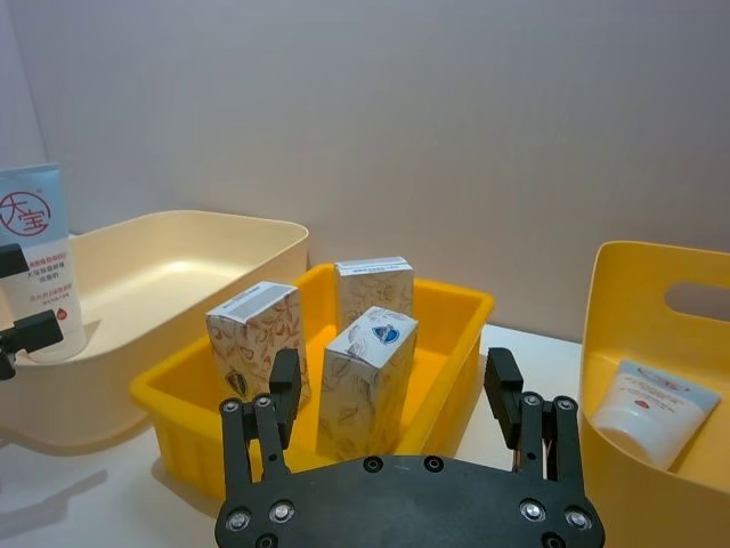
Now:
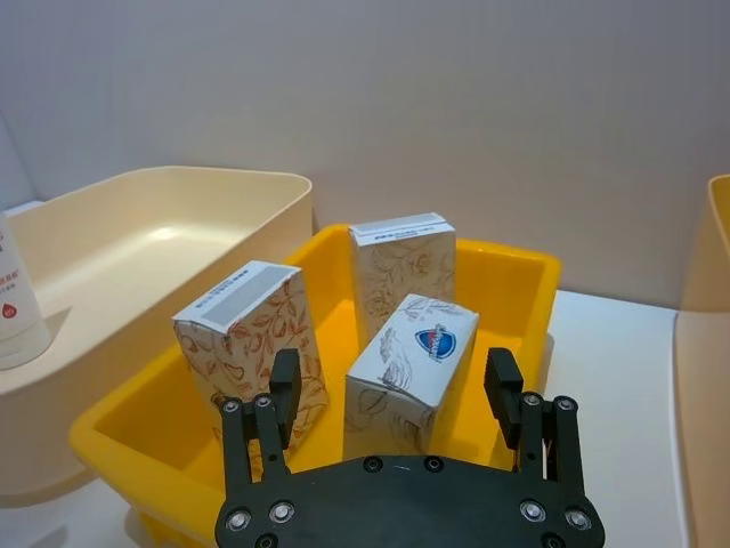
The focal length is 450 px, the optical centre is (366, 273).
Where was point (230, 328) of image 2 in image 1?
[248, 321]
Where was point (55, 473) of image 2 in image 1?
[101, 430]
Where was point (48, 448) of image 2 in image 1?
[101, 408]
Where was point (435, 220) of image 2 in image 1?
[399, 261]
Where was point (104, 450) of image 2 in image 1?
[155, 397]
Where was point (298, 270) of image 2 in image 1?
[296, 288]
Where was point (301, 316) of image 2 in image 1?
[295, 323]
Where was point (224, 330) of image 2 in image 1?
[243, 321]
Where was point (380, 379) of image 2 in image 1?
[346, 351]
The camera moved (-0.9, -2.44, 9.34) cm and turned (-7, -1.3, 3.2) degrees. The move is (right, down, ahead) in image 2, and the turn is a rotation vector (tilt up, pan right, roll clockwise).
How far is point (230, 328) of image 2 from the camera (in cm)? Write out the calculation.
Same point in image 1: (248, 321)
Lens distortion: small
Corrected for the turn = (248, 321) rotated by (7, 1.3, -3.2) degrees = (261, 272)
Parallax in y = 272 - 328 = -56 px
Pixels from centre = 272 - 273 = -1 px
Depth = (focal length × move down - pixels from centre × move ahead) / parallax = (450 × (-2.44) - (-1) × 9.34) / (-56) = (-1098 - (-9.34)) / (-56) = -1088.66 / (-56) = 19.4 cm
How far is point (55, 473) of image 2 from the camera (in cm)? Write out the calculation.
Same point in image 1: (101, 430)
Lens distortion: small
Corrected for the turn = (101, 430) rotated by (7, 1.3, -3.2) degrees = (131, 382)
Parallax in y = 382 - 473 = -91 px
Pixels from centre = 382 - 273 = 109 px
Depth = (focal length × move down - pixels from centre × move ahead) / parallax = (450 × (-2.44) - 109 × 9.34) / (-91) = (-1098 - 1018.06) / (-91) = -2116.06 / (-91) = 23.3 cm
